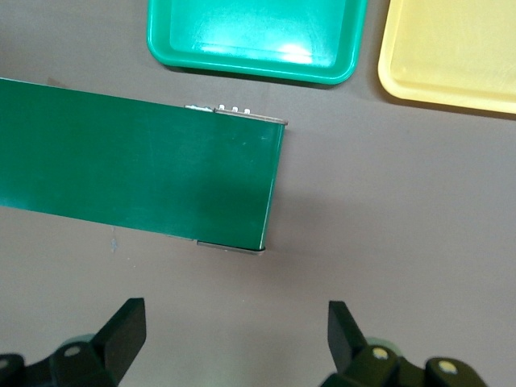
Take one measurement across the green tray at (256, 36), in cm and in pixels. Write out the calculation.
Real size ≈ 25.3 cm
Edge pixels: (147, 42), (360, 42)
Size in pixels = 360 - 147 = 213 px
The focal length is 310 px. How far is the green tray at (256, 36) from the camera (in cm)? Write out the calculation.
Depth = focal length * real size / size in pixels = 310 * 25.3 / 213 = 36.8 cm
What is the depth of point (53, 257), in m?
0.463
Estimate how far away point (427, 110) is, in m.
0.394
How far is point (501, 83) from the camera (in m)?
0.382
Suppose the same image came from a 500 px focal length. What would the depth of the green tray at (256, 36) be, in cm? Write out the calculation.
Depth = focal length * real size / size in pixels = 500 * 25.3 / 213 = 59.4 cm
